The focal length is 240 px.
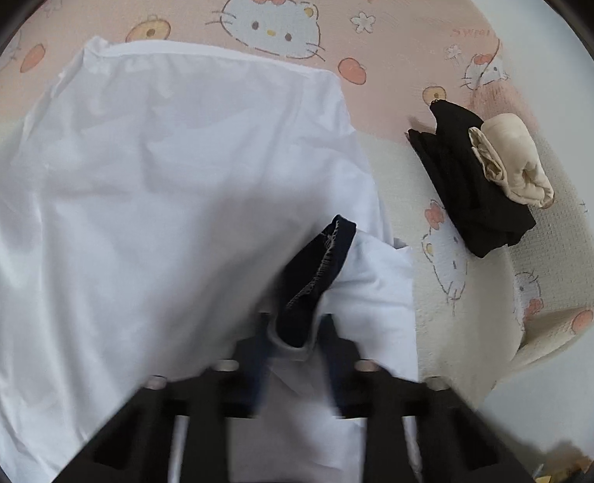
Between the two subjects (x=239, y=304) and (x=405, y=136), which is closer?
(x=239, y=304)

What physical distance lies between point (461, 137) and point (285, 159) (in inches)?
10.54

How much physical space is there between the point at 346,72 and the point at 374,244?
372 millimetres

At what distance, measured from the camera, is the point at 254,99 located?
0.674ft

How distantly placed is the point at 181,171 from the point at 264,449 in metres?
0.170

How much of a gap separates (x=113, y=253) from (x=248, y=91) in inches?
7.85

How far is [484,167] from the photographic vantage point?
24.6cm

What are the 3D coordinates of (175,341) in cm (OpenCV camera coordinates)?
(-5.8, 4.7, 9.6)

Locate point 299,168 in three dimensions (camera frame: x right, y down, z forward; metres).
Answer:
(0.002, -0.056, 0.179)

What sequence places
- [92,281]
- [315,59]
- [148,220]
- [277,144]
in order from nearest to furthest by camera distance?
1. [92,281]
2. [148,220]
3. [277,144]
4. [315,59]

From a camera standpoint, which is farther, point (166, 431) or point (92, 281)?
point (92, 281)

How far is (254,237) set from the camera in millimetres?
137

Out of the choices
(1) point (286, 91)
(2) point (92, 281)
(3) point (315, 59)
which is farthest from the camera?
(3) point (315, 59)

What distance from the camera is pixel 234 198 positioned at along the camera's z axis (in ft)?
0.477

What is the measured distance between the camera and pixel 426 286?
0.192 meters

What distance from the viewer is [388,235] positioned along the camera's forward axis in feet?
0.618

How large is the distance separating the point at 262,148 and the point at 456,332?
0.243 m

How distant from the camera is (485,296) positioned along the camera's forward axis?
0.773 feet

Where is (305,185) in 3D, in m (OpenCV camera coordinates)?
(0.006, -0.040, 0.170)

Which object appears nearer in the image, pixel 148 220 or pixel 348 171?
pixel 148 220

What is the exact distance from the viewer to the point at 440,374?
6.12 inches

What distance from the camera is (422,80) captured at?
384 mm

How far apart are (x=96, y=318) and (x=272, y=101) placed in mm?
235
